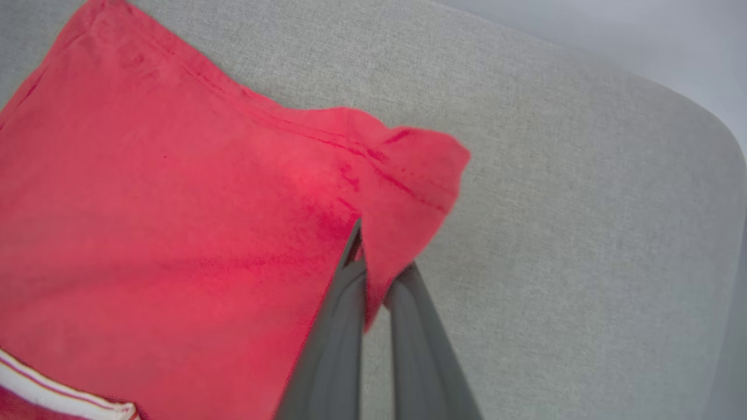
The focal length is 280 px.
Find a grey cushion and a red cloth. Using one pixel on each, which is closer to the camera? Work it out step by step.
Grey cushion: pixel (576, 261), depth ≈ 23.2 cm
Red cloth: pixel (188, 191), depth ≈ 20.0 cm
Comparison: 20.0 < 23.2
Closer to the camera: red cloth
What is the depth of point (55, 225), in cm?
18.7
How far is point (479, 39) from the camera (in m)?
0.245
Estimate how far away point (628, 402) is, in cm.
23.7
